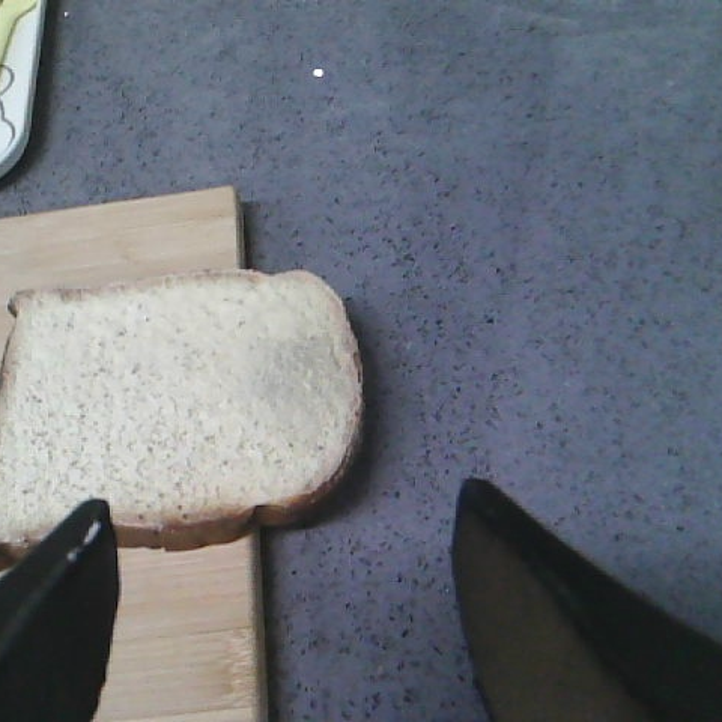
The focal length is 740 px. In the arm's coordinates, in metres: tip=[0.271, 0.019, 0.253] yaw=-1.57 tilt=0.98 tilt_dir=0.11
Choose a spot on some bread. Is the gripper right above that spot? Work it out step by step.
Bread: pixel (193, 399)
Going straight down, the gripper lands at: (375, 709)
Gap right in the image ≈ -0.054 m
Gap up in the image ≈ 0.098 m
Image right, in the arm's axes = (cos(yaw), sin(yaw)) = (cos(-1.57), sin(-1.57)) = (0.001, -1.000)
Image up, in the arm's axes = (-sin(yaw), cos(yaw)) = (1.000, 0.001)
Move = gap right × image right + gap up × image up = -0.054 × (0.001, -1.000) + 0.098 × (1.000, 0.001) = (0.098, 0.054) m
Goal = tip + move = (0.271, 0.019) + (0.098, 0.054) = (0.369, 0.073) m
Length of the move = √(0.098² + 0.054²) = 0.112 m
Lined up (within 0.02 m)? 0.112 ≥ 0.02, so no
